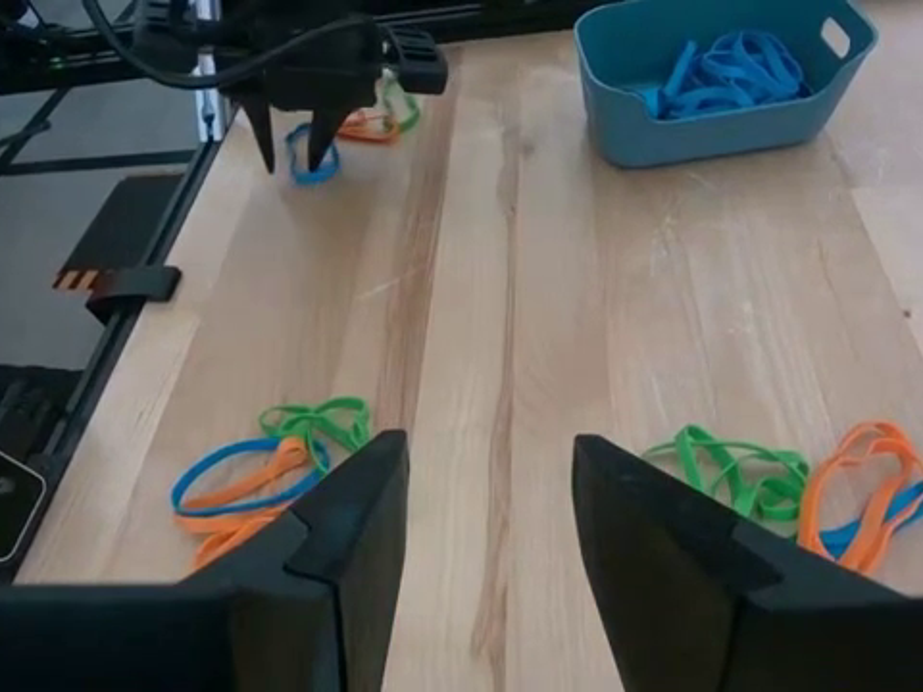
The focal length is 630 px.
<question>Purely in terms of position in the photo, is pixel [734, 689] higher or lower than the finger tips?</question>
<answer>lower</answer>
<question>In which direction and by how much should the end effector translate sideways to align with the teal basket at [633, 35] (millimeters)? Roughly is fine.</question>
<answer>117 right</answer>
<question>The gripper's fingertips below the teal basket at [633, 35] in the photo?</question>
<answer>yes</answer>
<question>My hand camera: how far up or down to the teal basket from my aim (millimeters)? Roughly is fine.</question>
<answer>105 up</answer>
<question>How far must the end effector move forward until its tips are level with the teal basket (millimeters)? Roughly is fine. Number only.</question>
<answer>356</answer>
